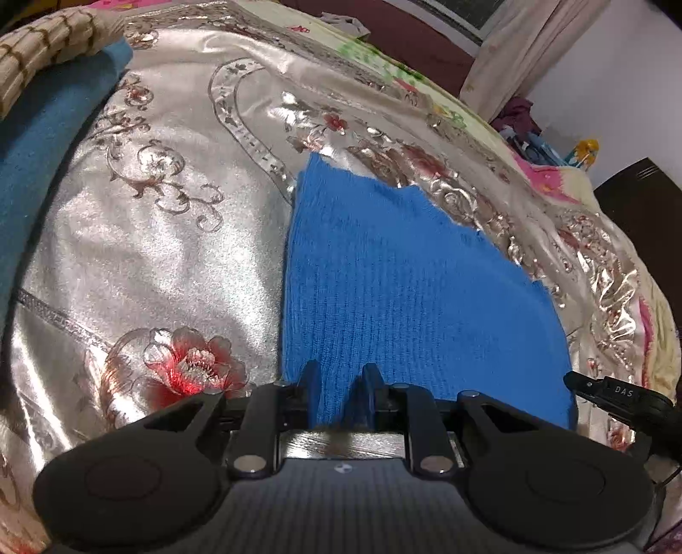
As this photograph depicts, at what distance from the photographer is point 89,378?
0.105 meters

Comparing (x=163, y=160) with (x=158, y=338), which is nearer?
(x=158, y=338)

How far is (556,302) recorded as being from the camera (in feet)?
1.412

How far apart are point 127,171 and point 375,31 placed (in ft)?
6.387

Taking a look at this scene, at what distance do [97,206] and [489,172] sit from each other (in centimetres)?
72.5

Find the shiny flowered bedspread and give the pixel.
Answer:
(162,256)

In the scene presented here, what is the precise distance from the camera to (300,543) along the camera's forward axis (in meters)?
0.039

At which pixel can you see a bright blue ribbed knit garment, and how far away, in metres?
(405, 290), 0.221 metres

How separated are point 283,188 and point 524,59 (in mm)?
2082

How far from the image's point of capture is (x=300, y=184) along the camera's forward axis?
23.4 cm

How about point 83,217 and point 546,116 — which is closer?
point 83,217

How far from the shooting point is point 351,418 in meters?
0.160

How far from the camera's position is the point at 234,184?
216 millimetres

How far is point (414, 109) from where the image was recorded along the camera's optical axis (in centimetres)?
56.1

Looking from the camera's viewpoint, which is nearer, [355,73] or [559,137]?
[355,73]

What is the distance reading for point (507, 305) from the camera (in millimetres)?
284

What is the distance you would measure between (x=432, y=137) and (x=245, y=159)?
1.506ft

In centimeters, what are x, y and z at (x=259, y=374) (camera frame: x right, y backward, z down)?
(-4.4, -16.0, 4.1)

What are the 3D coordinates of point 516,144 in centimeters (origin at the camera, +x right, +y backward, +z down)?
(98.5, -146.3, -86.3)
